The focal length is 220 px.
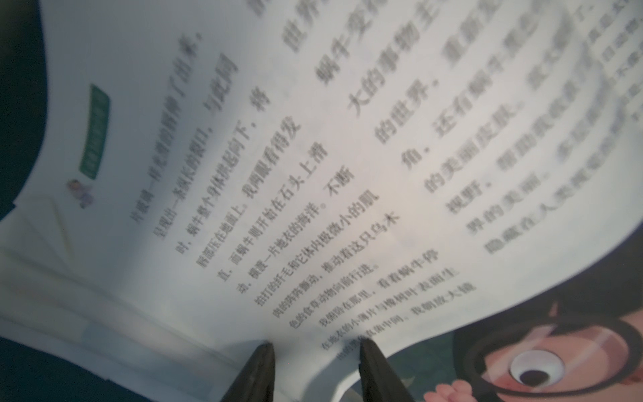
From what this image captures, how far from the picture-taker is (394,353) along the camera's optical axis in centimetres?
9.8

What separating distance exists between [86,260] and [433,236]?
11.9cm

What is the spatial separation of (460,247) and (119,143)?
102 millimetres

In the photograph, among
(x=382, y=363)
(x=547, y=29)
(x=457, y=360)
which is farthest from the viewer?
(x=457, y=360)

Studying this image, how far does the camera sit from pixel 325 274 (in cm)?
7.9

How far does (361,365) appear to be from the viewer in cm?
8.9

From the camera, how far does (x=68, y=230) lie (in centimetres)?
7.6

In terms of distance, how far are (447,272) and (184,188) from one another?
0.283 feet

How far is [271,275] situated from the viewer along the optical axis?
0.263 ft

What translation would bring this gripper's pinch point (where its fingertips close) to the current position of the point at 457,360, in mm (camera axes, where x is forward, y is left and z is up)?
(6, -62, -14)

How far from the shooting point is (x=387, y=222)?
0.07 m

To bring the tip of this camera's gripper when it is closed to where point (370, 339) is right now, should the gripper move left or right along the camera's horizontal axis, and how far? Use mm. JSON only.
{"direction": "right", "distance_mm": 20}

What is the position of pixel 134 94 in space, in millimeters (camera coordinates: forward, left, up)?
(60, 50, 29)

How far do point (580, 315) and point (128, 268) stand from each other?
0.575 feet

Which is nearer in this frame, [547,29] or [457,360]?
[547,29]

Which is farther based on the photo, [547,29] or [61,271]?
[61,271]

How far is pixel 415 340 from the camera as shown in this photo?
9.0 centimetres

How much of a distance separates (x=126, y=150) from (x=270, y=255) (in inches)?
2.00

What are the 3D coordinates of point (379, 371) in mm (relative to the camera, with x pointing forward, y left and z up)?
(71, -19, -49)

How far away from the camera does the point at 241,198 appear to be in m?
0.07

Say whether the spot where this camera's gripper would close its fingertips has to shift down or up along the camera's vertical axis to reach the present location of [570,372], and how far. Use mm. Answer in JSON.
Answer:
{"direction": "down", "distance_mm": 20}

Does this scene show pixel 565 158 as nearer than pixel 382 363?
Yes

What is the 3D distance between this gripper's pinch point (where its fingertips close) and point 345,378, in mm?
21

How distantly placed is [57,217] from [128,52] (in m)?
0.06

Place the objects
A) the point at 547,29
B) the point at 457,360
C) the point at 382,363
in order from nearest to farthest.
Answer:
the point at 547,29
the point at 382,363
the point at 457,360

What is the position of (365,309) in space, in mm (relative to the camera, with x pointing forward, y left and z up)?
(84, -18, -36)

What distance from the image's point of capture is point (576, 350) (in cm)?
9.7
